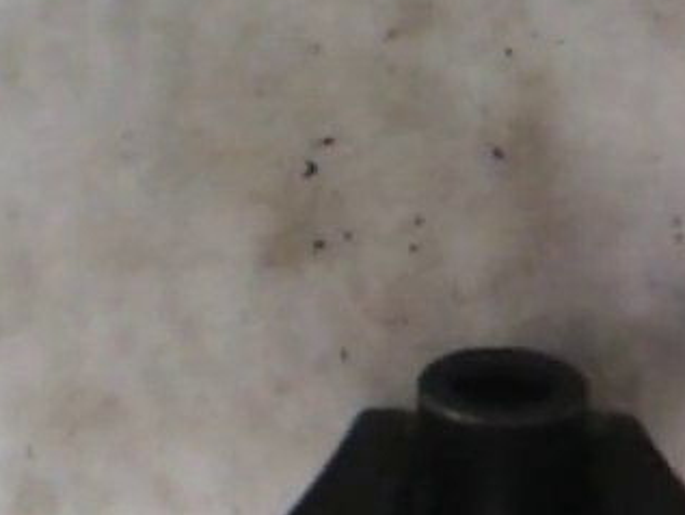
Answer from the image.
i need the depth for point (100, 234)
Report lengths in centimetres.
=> 13.0 centimetres.
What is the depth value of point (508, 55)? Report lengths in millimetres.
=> 113 millimetres.
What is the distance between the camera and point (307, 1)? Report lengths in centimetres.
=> 11.6 centimetres.
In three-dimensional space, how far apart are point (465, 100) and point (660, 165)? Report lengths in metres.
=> 0.023 metres.
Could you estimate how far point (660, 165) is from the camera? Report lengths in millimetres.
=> 114 millimetres.
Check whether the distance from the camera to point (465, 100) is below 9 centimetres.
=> No.
